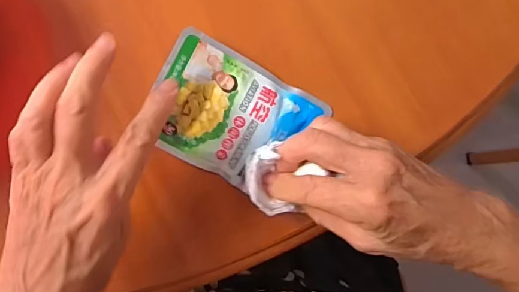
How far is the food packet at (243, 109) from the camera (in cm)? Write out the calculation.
Edge pixels: (183, 31), (330, 115)
Real size ~ 12.3 cm
Apparent size = sqrt((330 - 183)**2 + (115 - 31)**2) = 169 px
Focal length ~ 420 px
Distance = focal length * real size / apparent size = 420 * 12.3 / 169 = 30.6 cm
